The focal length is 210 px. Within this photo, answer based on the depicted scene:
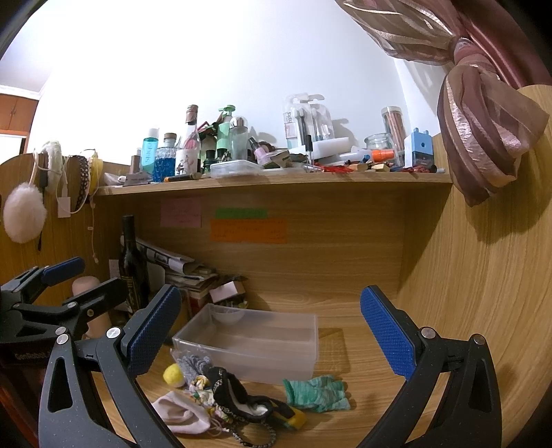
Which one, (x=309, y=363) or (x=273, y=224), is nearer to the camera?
(x=309, y=363)

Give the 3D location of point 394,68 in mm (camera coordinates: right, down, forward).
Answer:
(392, -500, 434)

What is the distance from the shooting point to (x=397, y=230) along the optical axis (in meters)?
0.482

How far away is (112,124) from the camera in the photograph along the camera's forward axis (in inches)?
24.77

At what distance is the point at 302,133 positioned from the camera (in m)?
0.465

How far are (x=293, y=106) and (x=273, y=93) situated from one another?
0.111m

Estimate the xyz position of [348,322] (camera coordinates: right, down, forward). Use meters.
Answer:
(0.213, 0.253, 0.503)

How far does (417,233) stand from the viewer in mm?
402

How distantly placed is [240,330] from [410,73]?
819 mm

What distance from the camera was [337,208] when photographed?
1.669 feet

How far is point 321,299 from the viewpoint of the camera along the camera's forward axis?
1.776 feet

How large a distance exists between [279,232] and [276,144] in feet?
0.770

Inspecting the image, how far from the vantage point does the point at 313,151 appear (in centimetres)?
32.4

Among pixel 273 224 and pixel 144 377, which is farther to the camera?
pixel 273 224

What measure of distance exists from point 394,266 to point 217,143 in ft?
1.808

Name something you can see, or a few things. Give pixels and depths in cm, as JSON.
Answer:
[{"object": "black pouch", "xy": [242, 396], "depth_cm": 22.0}, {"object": "green cloth", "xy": [316, 393], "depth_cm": 24.0}]

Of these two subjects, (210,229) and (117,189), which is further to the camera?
(210,229)

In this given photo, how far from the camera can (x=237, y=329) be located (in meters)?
0.466
